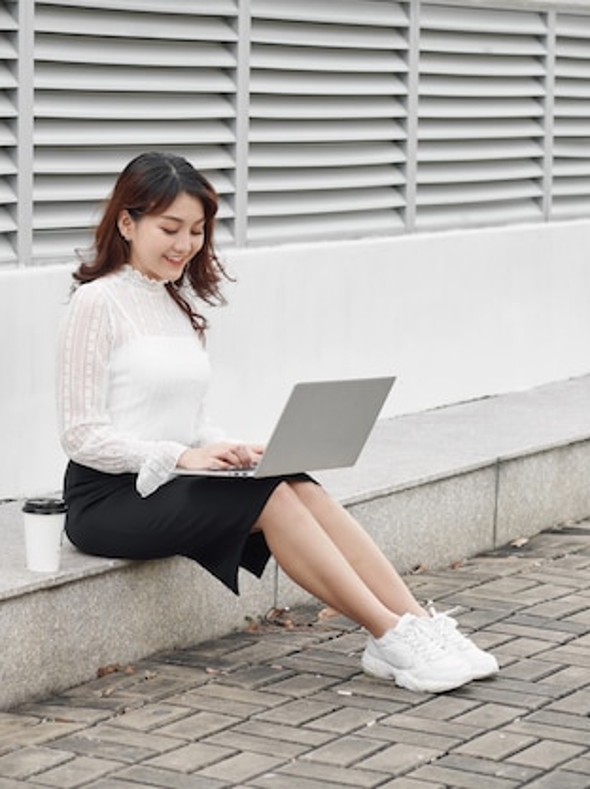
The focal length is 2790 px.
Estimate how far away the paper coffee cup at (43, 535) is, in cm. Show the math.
Opposite edges: (43, 497), (43, 573)
Actual size ≈ 20.2 cm
Size in the image = 573 - 497 = 76 px
Depth = focal length · actual size / size in the image = 2790 · 20.2 / 76 = 741.6 cm
